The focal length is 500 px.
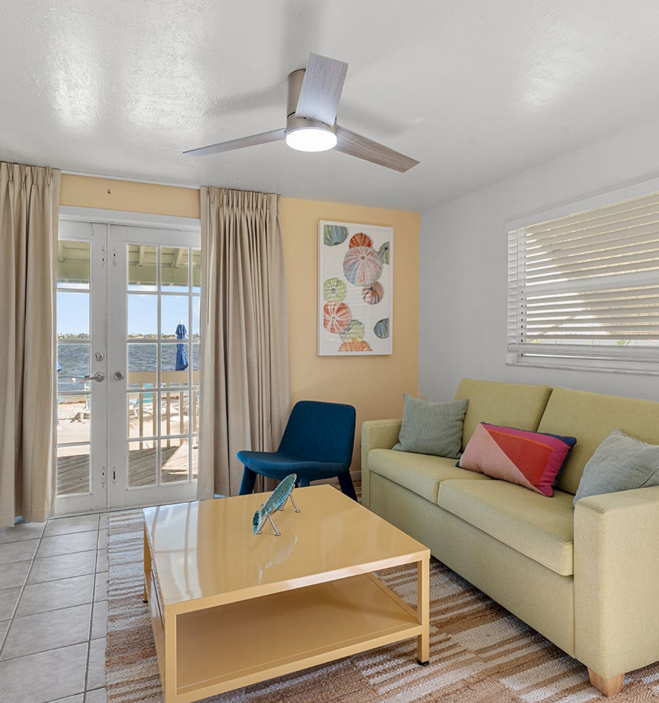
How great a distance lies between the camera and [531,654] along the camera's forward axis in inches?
76.0

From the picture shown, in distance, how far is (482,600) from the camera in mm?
2341

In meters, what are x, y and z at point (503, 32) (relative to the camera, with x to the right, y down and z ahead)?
(0.66, -1.21, 1.90)

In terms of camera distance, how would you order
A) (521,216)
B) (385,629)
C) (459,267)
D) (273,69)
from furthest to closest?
(459,267)
(521,216)
(273,69)
(385,629)

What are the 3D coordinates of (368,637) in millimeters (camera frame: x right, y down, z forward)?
(139, 1013, 1759)

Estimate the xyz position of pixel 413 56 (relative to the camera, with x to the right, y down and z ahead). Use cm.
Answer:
(34, -120, 206)

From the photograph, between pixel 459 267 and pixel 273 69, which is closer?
pixel 273 69

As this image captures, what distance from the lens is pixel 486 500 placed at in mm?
2252

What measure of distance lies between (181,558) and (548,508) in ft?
4.96

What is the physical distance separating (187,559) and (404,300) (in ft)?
10.6

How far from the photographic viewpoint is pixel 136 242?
3772 mm

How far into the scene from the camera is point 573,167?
3027 millimetres

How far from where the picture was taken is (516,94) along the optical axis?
2.36 metres

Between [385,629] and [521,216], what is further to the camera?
[521,216]

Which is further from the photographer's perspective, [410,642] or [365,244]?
[365,244]

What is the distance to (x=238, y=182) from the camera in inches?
147

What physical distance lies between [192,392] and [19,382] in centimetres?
114

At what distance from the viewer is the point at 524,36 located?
6.32 ft

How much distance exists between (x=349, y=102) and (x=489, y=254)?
1771 millimetres

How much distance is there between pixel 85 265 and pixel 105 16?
2.13 meters

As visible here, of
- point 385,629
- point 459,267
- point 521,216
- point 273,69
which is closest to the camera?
point 385,629

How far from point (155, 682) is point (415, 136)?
2.85 meters

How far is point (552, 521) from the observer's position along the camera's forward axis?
1.97 metres
